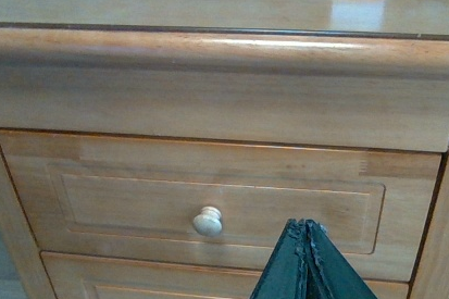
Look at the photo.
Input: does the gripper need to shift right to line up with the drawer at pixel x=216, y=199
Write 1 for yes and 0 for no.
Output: 0
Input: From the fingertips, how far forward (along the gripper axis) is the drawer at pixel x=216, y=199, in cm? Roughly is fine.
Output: about 22 cm
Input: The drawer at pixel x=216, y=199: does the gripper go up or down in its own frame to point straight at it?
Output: down
